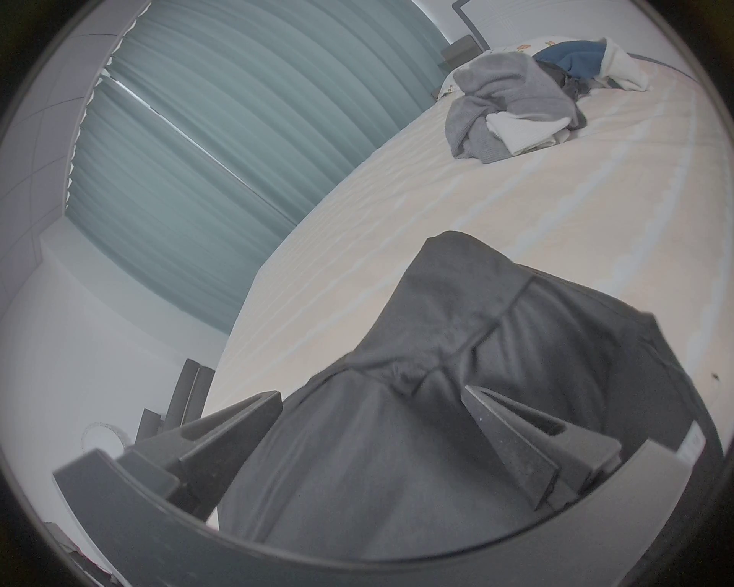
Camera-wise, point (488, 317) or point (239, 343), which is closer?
point (488, 317)
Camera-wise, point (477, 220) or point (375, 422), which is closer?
point (375, 422)
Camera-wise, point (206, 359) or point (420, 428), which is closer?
point (420, 428)
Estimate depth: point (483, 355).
approx. 11.4 cm
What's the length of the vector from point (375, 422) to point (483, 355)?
approx. 9.6 cm
